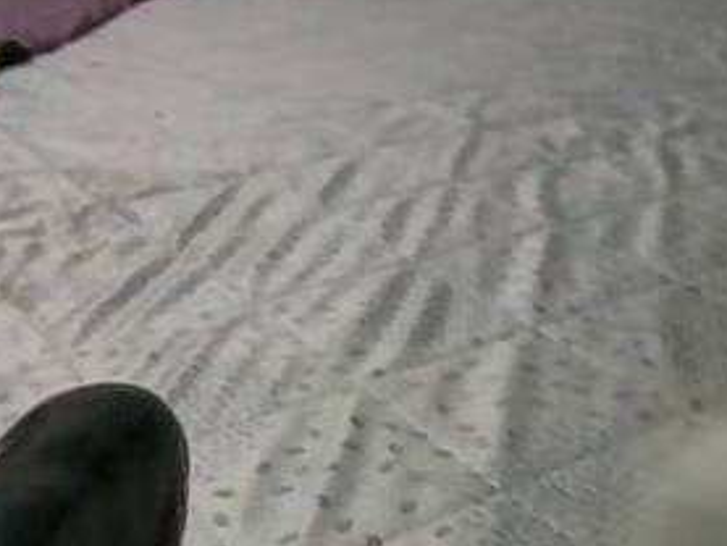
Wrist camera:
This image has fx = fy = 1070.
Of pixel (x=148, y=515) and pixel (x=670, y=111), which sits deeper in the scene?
Pixel (x=670, y=111)

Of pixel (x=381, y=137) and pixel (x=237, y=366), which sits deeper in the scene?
Pixel (x=381, y=137)

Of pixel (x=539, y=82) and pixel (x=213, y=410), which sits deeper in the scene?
Pixel (x=539, y=82)

